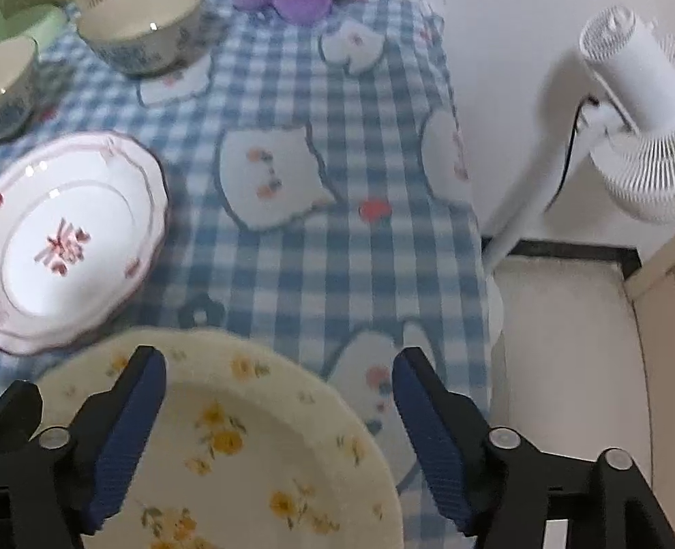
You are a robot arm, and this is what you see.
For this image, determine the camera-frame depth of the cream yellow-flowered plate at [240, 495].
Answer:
about 183mm
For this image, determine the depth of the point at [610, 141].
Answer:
about 465mm
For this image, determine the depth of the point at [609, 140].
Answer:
about 465mm
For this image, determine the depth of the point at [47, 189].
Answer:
about 265mm
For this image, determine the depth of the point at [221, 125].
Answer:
about 311mm
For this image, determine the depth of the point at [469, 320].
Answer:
about 253mm
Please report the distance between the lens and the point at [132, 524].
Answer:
about 171mm
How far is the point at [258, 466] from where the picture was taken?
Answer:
about 188mm
